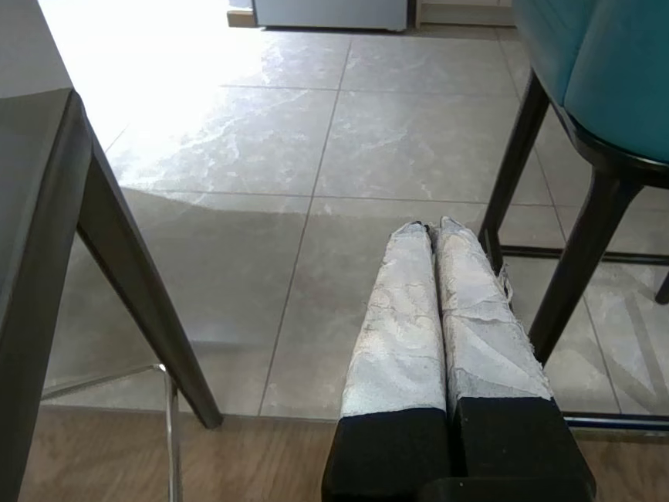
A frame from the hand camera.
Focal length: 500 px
- In terms of distance from the camera, by what margin does the point at (361,50) exceed the point at (592,139)? Round it.
- 5 feet
- Need depth of the point at (131,103) from the camera. Round it.
- 5 feet
- depth from camera for the point at (140,141)
Round it.
- 5 feet
